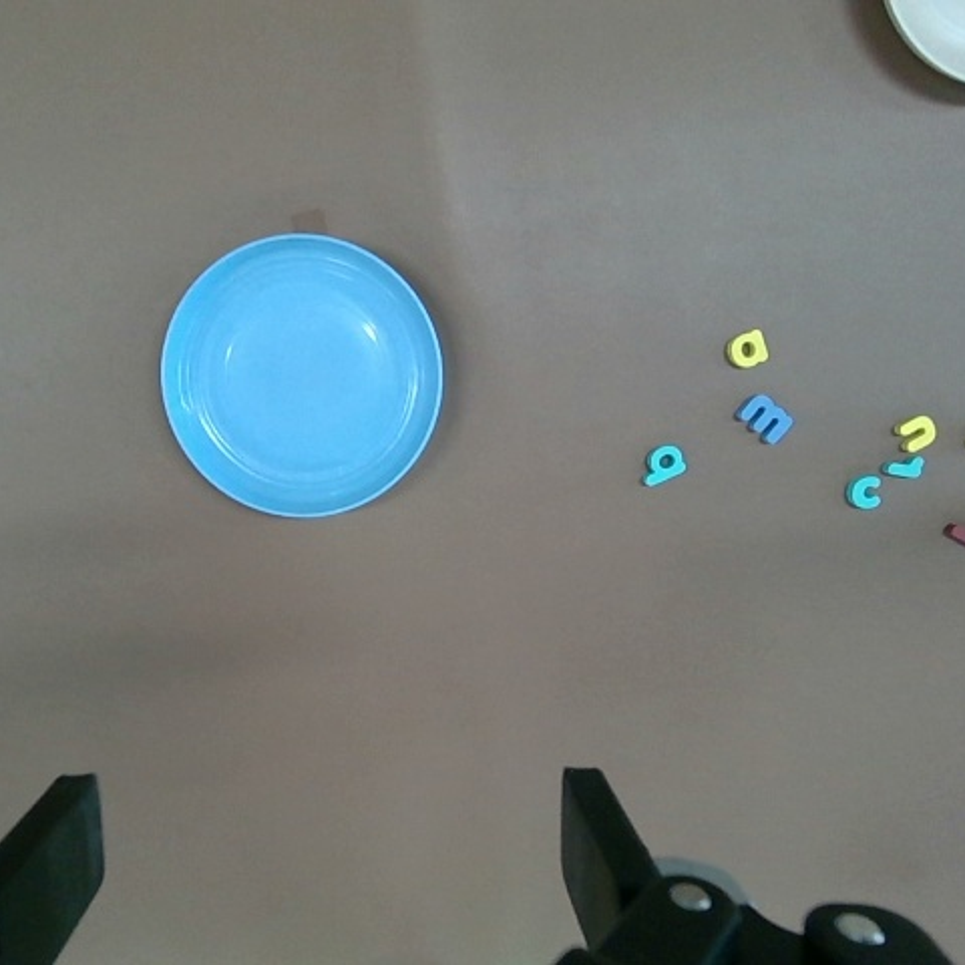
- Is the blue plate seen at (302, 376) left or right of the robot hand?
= left
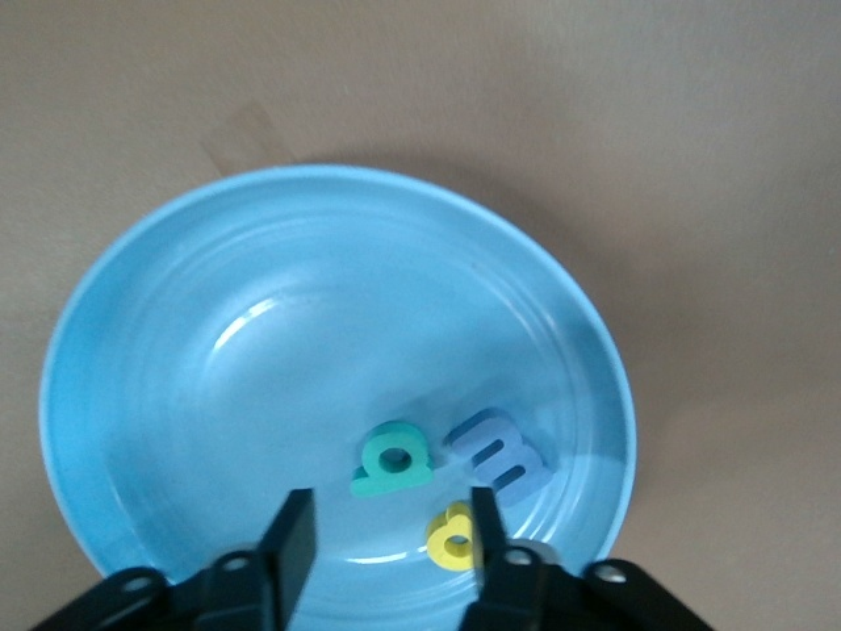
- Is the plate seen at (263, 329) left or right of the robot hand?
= left
